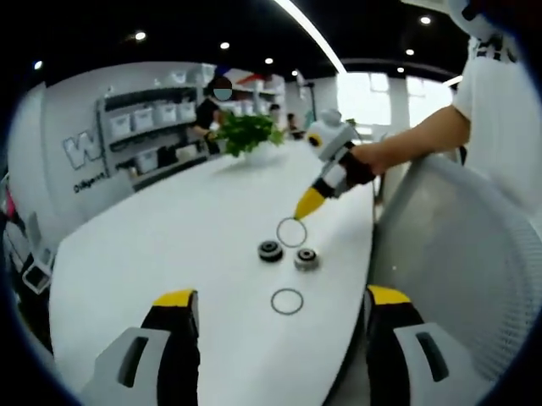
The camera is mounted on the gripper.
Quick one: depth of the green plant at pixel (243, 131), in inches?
32.2 inches.
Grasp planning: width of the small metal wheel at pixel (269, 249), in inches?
1.6 inches.
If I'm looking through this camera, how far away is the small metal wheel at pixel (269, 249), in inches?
11.7 inches.
